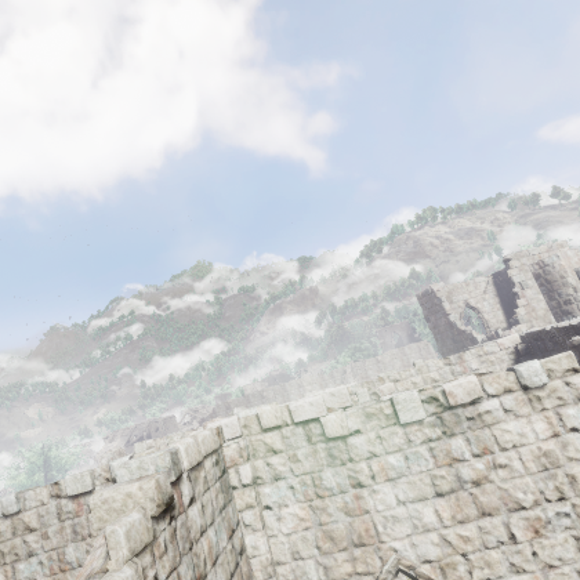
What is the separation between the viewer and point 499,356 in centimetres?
1686

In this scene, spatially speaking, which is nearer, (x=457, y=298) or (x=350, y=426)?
(x=350, y=426)

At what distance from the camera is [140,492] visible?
15.1 feet

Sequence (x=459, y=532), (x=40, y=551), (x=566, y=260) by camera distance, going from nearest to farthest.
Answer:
(x=459, y=532)
(x=40, y=551)
(x=566, y=260)

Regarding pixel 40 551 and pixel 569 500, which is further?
pixel 40 551

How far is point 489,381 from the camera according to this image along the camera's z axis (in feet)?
25.3

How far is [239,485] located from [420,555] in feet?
9.91

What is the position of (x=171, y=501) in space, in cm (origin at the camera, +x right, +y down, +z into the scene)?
(-140, 249, 497)

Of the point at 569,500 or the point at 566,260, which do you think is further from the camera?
the point at 566,260

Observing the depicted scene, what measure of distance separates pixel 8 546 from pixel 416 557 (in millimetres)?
7436

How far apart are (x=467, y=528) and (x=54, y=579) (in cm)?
729

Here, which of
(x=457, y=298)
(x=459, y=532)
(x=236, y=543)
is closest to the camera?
(x=236, y=543)

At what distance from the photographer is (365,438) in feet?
25.1

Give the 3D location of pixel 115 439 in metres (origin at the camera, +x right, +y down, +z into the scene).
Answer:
(-28.47, 24.47, 67.75)

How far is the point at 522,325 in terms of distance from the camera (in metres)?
24.4

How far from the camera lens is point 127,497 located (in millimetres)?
4611

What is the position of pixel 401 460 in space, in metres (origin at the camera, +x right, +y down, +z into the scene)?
(1.76, 2.85, 7.55)

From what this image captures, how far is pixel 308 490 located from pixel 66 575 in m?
4.78

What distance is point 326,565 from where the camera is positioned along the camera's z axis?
23.9 feet

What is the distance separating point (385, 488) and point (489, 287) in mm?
27015

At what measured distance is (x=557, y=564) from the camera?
7.10 metres

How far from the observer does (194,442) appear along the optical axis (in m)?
6.25

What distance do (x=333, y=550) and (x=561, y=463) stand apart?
12.4 feet
